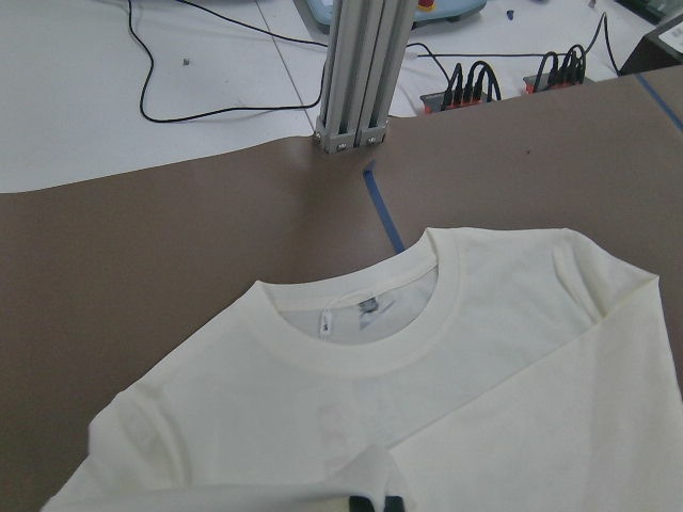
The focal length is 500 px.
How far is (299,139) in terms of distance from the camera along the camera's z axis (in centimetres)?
50.4

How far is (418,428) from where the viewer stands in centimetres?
37.4

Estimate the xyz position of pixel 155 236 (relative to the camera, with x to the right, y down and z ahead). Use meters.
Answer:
(-0.162, -0.020, 0.431)

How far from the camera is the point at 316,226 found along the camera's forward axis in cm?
45.7

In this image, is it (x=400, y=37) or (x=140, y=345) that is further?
(x=400, y=37)

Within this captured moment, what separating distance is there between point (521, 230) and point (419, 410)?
0.210 metres

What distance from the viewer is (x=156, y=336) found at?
1.269 ft

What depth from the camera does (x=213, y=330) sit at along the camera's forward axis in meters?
0.394

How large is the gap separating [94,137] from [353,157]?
0.339 metres

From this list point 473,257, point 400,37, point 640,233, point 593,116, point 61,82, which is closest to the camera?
point 400,37

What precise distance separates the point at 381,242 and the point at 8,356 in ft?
1.019

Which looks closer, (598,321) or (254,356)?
(254,356)

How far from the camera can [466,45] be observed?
802 millimetres

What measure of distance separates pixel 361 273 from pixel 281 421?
0.471 feet

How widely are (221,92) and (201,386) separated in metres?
0.452

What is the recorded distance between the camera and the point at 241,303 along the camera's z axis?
40.8 cm

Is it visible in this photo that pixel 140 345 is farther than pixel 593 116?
No

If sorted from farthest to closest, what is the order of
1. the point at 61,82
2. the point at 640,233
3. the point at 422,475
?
1. the point at 61,82
2. the point at 640,233
3. the point at 422,475

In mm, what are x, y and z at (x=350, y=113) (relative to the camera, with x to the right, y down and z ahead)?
(8, -137, 467)

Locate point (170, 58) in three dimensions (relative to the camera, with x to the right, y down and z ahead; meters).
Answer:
(-0.243, -0.284, 0.702)

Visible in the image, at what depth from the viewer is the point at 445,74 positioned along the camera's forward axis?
75.5cm

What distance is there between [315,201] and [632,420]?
0.327m

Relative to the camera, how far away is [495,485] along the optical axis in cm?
35.8
